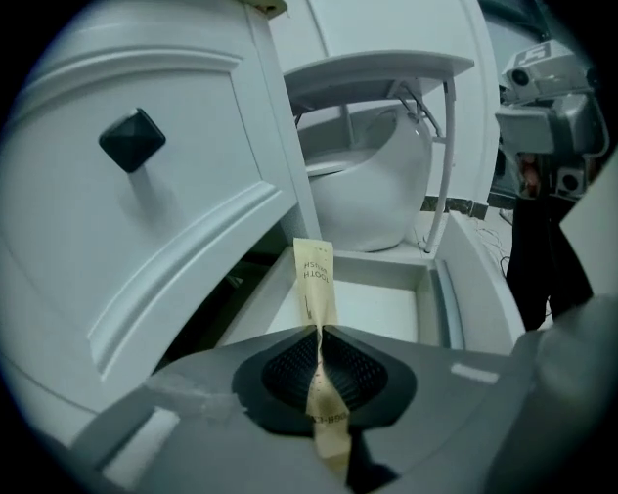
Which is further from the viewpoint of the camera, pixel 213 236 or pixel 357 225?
pixel 357 225

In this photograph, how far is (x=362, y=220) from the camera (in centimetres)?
56.4

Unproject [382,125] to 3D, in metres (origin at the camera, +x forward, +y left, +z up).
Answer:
(0.491, -0.315, 0.526)

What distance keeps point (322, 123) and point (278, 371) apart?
1041mm

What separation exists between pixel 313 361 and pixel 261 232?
118 millimetres

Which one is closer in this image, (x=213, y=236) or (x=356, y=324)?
(x=213, y=236)

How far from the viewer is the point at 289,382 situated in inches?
2.75

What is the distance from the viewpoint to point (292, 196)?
0.182 meters

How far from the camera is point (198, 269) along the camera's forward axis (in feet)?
0.272

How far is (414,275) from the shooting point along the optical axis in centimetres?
18.3

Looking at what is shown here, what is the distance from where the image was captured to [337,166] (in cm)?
45.7

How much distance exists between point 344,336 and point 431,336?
127 mm

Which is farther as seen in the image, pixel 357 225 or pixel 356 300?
pixel 357 225

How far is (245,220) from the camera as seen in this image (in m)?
0.115

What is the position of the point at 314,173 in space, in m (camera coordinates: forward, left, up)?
(0.487, -0.018, 0.258)

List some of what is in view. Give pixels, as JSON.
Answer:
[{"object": "black knob", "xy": [131, 141]}]

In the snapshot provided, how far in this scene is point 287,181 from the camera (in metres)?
0.171

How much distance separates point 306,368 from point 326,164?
0.544 m
